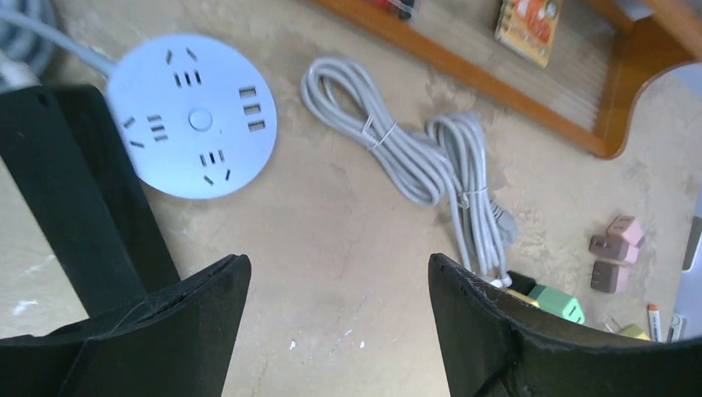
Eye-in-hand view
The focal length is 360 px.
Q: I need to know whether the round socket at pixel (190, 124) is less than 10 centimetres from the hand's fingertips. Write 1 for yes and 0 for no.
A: 0
